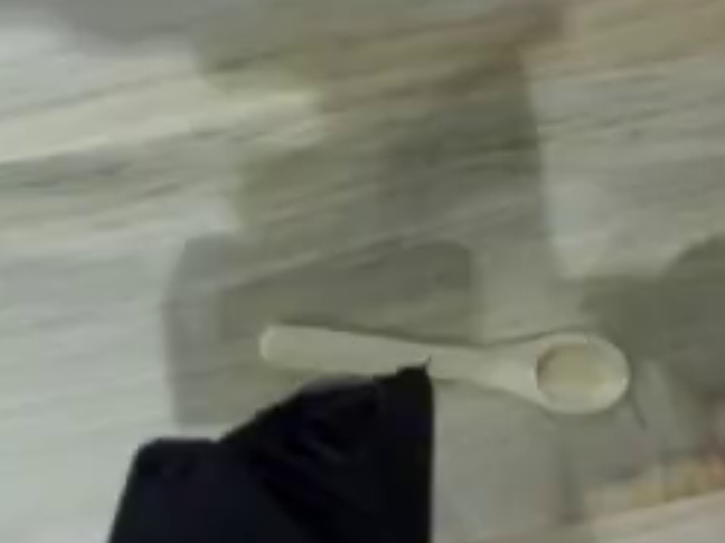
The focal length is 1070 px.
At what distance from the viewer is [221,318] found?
0.317 metres

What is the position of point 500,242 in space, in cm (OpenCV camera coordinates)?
(4.2, -0.9, 32.1)

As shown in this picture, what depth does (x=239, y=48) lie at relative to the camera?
1.013ft

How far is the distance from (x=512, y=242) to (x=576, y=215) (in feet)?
0.070

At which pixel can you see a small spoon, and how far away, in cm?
(474, 362), 32.1 cm

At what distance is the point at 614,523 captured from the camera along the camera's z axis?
0.335 meters

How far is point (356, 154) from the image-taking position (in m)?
0.315

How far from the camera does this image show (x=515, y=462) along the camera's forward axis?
330 mm

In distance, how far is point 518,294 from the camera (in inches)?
12.73

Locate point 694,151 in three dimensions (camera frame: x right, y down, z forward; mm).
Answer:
(102, -37, 323)

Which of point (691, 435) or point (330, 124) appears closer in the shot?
point (330, 124)

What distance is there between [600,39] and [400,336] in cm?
10.6

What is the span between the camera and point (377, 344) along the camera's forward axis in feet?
1.043

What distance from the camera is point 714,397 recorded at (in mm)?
333

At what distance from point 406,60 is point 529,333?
9.0 centimetres

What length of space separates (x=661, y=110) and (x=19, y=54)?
0.186 meters
